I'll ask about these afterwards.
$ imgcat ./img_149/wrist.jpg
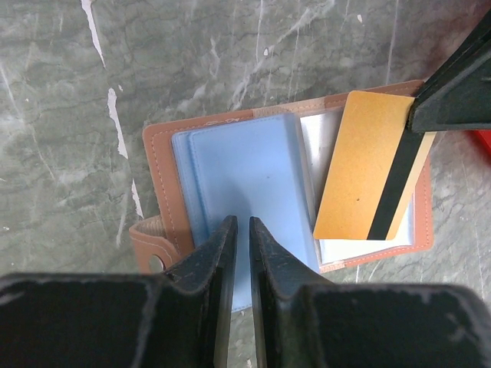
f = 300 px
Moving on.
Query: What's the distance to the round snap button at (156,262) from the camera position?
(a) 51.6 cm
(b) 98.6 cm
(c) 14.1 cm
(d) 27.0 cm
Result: (c)
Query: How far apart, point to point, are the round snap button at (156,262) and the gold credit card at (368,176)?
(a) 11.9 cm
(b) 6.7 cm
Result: (a)
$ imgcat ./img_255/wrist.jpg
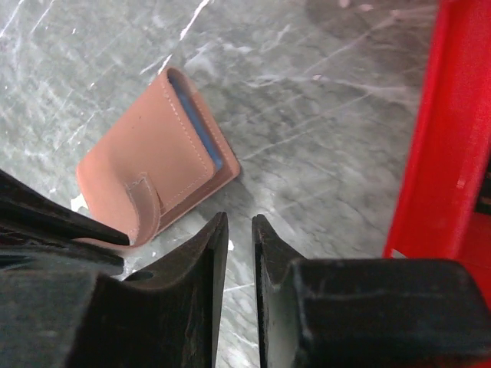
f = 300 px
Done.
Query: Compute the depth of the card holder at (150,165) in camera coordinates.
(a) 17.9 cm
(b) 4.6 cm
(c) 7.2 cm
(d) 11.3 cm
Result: (a)
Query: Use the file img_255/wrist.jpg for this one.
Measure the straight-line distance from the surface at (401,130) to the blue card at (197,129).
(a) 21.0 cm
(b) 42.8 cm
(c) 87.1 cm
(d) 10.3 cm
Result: (d)
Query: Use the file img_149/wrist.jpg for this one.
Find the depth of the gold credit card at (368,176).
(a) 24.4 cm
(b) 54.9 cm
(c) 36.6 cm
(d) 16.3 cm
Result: (d)
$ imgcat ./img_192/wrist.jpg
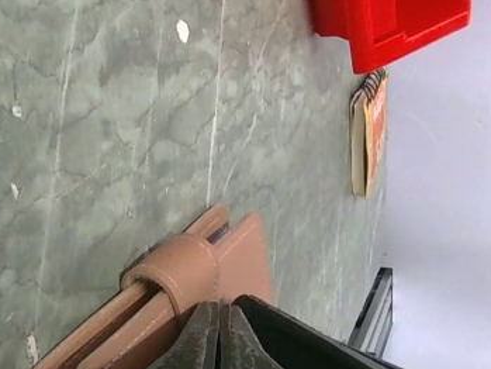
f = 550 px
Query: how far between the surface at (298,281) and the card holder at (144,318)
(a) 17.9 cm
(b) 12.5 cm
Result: (a)
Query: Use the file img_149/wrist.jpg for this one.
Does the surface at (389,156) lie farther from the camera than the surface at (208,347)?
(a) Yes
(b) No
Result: (a)
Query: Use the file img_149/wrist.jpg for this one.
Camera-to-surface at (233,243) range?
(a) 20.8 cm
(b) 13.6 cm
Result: (b)
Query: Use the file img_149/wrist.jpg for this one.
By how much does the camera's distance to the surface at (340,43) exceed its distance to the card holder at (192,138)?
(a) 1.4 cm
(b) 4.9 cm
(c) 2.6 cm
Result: (b)
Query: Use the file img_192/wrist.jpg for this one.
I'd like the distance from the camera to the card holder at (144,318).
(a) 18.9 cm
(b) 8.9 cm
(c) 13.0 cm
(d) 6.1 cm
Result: (c)
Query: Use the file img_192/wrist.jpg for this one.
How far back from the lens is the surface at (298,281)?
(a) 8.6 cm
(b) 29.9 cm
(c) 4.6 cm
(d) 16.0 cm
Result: (b)
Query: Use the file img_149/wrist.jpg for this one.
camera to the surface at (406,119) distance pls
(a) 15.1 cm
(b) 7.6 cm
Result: (a)
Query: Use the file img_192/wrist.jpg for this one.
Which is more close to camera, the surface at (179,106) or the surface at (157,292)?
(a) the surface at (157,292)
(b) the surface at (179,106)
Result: (a)
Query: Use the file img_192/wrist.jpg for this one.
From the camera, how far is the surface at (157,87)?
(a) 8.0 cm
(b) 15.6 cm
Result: (b)
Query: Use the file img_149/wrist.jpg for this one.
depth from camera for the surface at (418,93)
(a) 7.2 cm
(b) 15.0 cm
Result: (b)
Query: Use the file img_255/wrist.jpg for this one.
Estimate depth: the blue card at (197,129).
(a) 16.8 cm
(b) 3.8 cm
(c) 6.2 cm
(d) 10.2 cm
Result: (a)
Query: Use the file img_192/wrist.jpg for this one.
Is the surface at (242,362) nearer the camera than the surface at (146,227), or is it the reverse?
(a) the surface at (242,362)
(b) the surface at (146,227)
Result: (a)
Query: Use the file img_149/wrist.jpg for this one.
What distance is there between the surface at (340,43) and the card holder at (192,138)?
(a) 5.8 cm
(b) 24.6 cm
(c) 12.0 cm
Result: (c)
